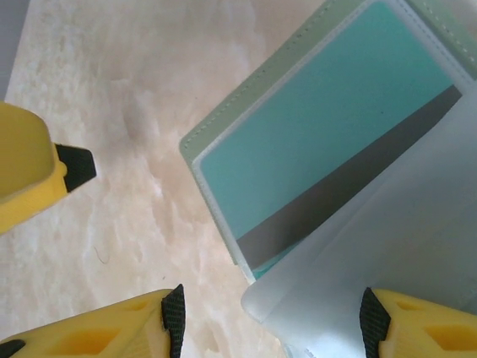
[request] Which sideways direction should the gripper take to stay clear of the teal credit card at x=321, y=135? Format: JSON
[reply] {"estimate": "left"}
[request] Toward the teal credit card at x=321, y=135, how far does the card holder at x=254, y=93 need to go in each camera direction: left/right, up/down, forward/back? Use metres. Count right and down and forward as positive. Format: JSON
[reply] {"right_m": 0.022, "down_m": 0.018, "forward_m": -0.016}
